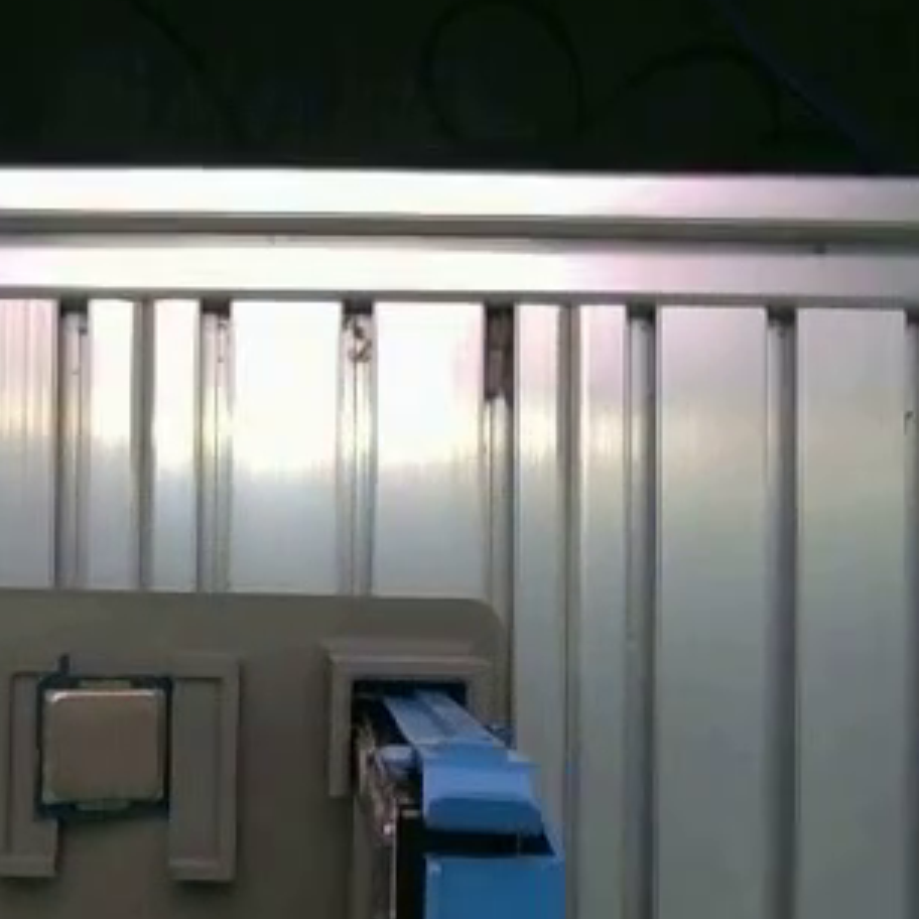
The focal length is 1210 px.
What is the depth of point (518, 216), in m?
0.34
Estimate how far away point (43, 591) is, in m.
0.33
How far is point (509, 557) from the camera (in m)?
0.34
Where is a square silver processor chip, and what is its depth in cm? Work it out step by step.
Location: (104, 757)
Opposite edges: (40, 746), (164, 746)
Size in the image = 164 - 40 = 124 px
Physical size ~ 3.2 cm
Distance = focal length * physical size / size in the image = 1210 * 3.2 / 124 = 31.2 cm
